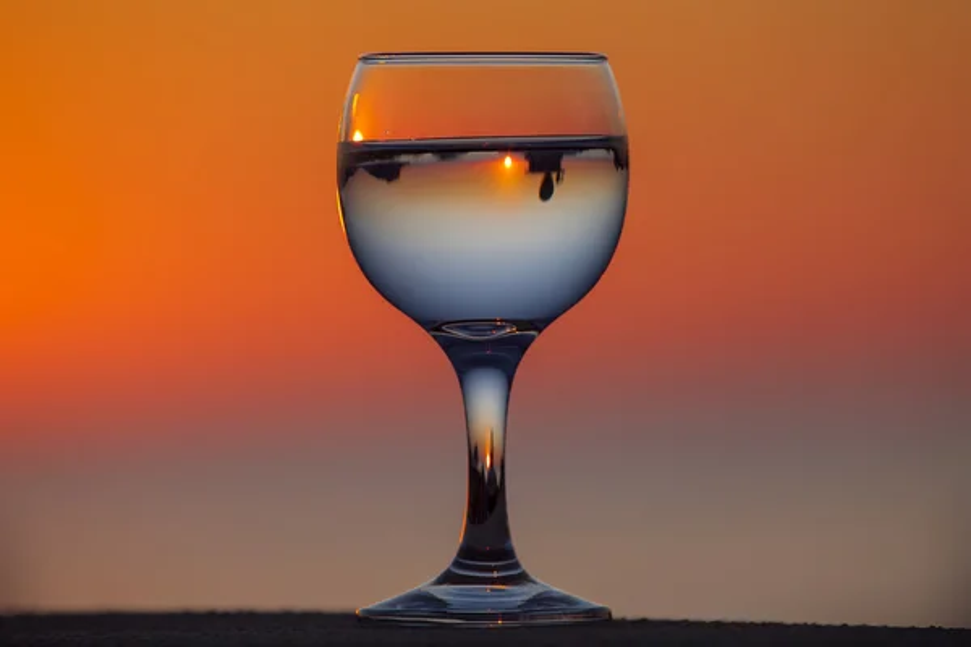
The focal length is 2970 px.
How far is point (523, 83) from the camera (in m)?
0.824
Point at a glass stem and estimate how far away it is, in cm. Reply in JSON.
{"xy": [484, 460], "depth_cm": 83.4}
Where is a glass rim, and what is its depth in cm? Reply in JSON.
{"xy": [481, 59], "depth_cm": 82.2}
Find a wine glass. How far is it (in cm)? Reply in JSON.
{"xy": [483, 261], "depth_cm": 80.8}
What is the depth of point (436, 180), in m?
0.805
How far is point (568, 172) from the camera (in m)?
0.817
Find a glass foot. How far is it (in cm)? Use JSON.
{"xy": [484, 607], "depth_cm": 81.2}
